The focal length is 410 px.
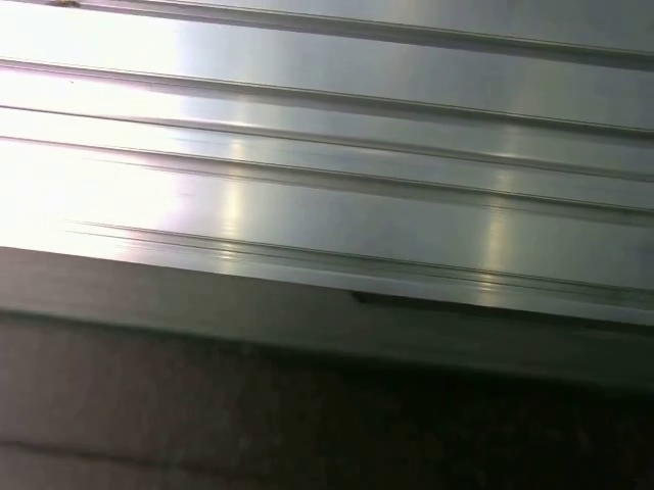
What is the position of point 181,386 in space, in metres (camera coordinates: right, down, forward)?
(-0.065, 0.061, 0.181)

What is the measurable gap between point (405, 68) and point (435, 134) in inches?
1.44

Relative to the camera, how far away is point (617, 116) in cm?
20.1

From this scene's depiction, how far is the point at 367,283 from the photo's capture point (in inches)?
8.54

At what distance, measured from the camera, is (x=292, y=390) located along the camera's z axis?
18.0 centimetres

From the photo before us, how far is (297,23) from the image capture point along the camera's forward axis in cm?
20.5

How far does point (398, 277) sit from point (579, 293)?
0.10 meters

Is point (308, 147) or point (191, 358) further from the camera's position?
point (308, 147)

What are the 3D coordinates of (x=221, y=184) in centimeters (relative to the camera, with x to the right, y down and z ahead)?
(-5.6, -3.6, 21.7)

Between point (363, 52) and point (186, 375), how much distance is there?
179 millimetres

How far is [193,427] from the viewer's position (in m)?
0.18

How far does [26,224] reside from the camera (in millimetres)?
221

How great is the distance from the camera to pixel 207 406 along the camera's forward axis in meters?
0.18

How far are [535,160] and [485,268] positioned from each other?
6.1 cm

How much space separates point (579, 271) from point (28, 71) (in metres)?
0.31

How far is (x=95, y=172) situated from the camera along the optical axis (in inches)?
8.63

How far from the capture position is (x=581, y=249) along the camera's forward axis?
8.40 inches

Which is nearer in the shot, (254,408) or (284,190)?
(254,408)

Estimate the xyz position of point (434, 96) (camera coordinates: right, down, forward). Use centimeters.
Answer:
(5.5, -7.8, 20.4)

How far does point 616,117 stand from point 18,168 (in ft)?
1.04

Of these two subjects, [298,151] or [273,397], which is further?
[298,151]
